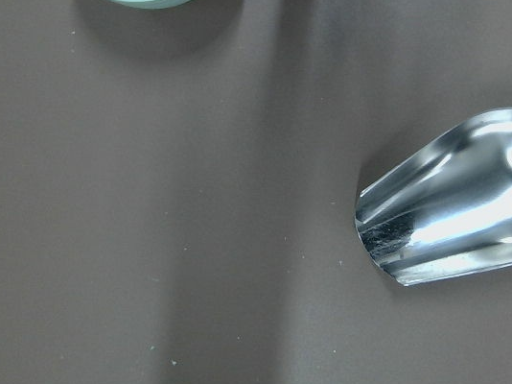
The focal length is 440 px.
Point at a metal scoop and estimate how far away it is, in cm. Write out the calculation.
Pixel: (480, 195)
Edge pixels: (460, 123), (491, 270)
Size in the image = √((491 − 460)² + (270 − 123)²) = 150 px
True size ≈ 9.9 cm
Distance from the camera = focal length × true size ÷ size in the image = 440 × 9.9 ÷ 150 = 29.0 cm
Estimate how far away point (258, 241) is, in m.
0.325
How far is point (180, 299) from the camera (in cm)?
32.7
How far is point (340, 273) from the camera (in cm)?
31.9
